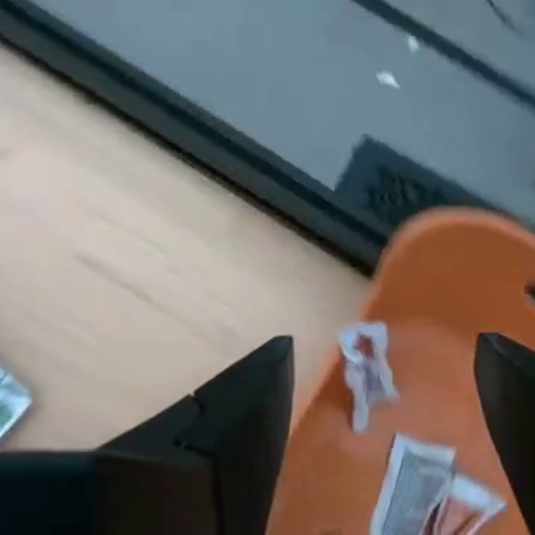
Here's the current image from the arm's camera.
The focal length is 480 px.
**Question:** Could the gripper sweep through the whole right half of the photo and hit the part of the orange bin near (464, 260)?
**Answer:** Yes

**Question:** To drag the orange bin near (464, 260) toward the middle of the image, which side of it do you hold, right or left?
**Answer:** Left

